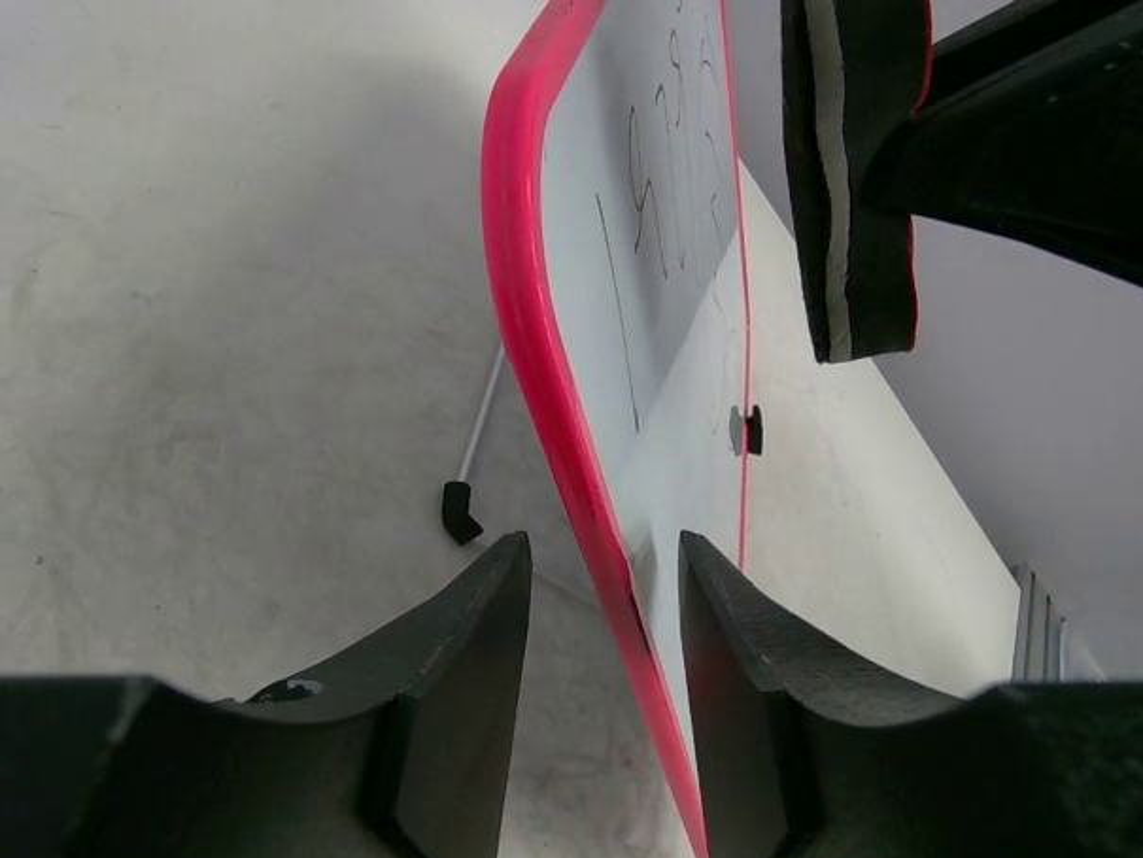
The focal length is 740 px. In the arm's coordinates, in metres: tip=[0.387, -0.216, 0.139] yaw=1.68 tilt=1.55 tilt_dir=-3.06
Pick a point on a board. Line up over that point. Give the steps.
Board: at (611, 161)
Going straight down, the gripper lands at: (601, 550)
Gap right in the image ~ -0.035 m
Gap up in the image ~ 0.047 m
Image right, in the arm's axes = (cos(yaw), sin(yaw)) = (cos(1.68), sin(1.68)) = (-0.109, 0.994)
Image up, in the arm's axes = (-sin(yaw), cos(yaw)) = (-0.994, -0.109)
Move = gap right * image right + gap up * image up = -0.035 * (-0.109, 0.994) + 0.047 * (-0.994, -0.109) = (-0.043, -0.040) m
New position = tip + move = (0.387, -0.216) + (-0.043, -0.040) = (0.344, -0.256) m
Length of the move = sqrt((-0.043)**2 + (-0.040)**2) = 0.059 m
Lined up before moving (within 0.02 m)? 0.059 >= 0.02, so no
